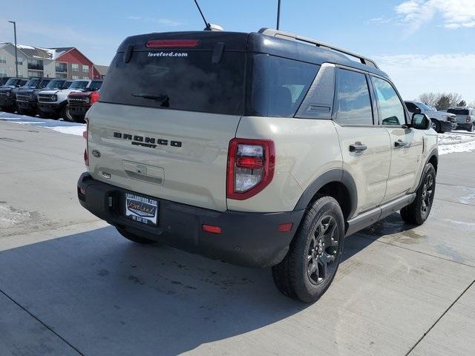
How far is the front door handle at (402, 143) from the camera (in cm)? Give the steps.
Edge pixels: (394, 146), (409, 143)
Real span ≈ 15.1 cm
Apparent span = sqrt((409 - 394)^2 + (146 - 143)^2) = 15 px
Focal length ≈ 420 px
Depth = focal length * real span / apparent span = 420 * 15.1 / 15 = 422.8 cm
